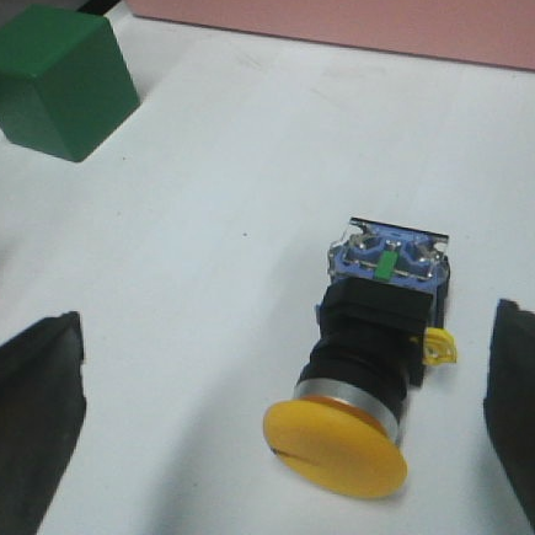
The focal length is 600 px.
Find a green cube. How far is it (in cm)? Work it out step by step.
Position in the image: (49, 74)
Edges: (17, 16), (99, 144)
Apparent size = sqrt((99 - 17)^2 + (144 - 16)^2) = 152 px
Actual size: about 7.0 cm
Depth = focal length * actual size / apparent size = 600 * 7.0 / 152 = 27.6 cm
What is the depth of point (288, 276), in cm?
22.5
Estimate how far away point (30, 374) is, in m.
0.084
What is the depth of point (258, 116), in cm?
29.4
